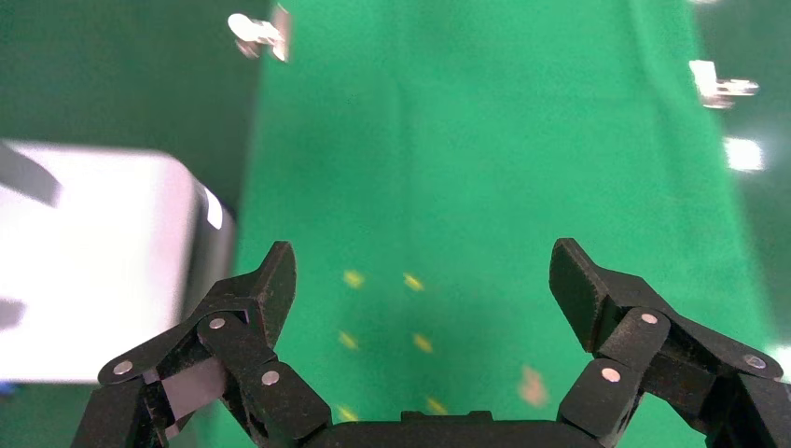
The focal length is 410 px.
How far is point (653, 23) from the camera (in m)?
0.515
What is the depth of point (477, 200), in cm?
43.9
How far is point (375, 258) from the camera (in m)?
0.419
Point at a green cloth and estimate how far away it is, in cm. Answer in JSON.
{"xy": [484, 128], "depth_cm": 46.2}
